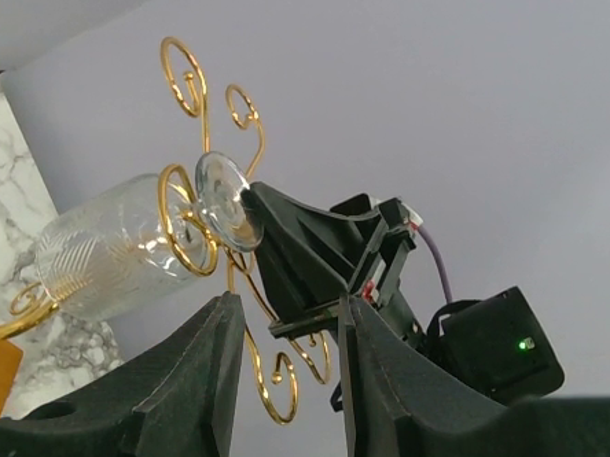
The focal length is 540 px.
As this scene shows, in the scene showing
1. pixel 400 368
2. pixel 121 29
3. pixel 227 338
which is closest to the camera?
pixel 400 368

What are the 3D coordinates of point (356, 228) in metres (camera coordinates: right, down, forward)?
(0.034, 0.000, 0.358)

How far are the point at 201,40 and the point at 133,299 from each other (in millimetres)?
456

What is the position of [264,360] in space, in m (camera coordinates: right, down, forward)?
(-0.054, 0.177, 0.722)

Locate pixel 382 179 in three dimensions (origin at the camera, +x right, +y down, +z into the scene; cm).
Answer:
(9.3, -5.9, 64.7)

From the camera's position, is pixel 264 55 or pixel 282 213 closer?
pixel 282 213

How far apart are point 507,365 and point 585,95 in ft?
1.233

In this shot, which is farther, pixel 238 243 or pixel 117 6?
pixel 117 6

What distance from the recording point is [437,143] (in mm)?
625

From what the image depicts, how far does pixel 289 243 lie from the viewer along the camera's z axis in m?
0.307

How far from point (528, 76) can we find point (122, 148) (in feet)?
1.650

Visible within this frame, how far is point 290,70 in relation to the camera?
64.7cm

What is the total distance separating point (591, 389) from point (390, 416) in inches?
26.81

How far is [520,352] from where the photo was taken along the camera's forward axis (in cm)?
34.3

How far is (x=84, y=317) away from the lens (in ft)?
1.015

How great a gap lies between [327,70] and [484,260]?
292 millimetres

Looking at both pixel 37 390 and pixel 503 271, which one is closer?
pixel 37 390

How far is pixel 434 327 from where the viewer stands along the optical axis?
37.9 cm

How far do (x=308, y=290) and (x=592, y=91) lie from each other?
1.460 feet

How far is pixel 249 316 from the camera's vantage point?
0.714 metres

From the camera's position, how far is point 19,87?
703 mm

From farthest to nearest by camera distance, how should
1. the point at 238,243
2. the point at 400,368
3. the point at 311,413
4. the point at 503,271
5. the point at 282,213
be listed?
the point at 311,413
the point at 503,271
the point at 282,213
the point at 238,243
the point at 400,368

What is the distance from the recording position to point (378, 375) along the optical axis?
3.46 inches
